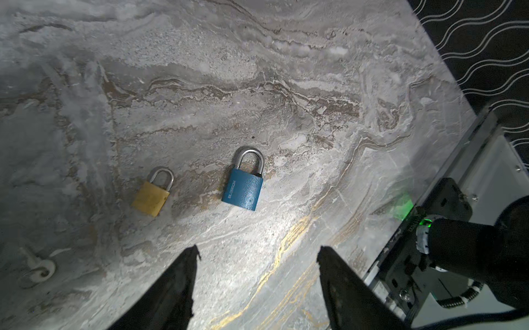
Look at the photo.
[request] If you cut the photo in half but wanted to keep the gold padlock at <151, 197>, which half would you throw away, left or right?
A: left
B: right
[reply] B
[request] A curtain drawn across the picture starting from the left side would cover which first, the gold padlock at <151, 197> or the blue padlock at <243, 188>?
A: the blue padlock
B: the gold padlock
[reply] B
